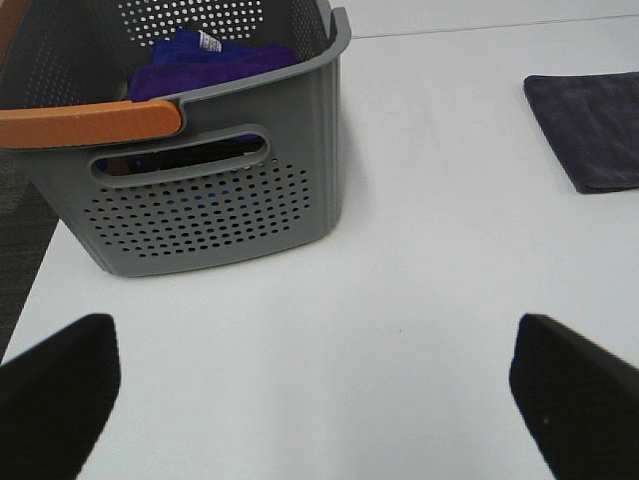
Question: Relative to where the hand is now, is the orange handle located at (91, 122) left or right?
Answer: Left

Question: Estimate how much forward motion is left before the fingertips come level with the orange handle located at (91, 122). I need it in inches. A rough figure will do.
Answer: 8 inches

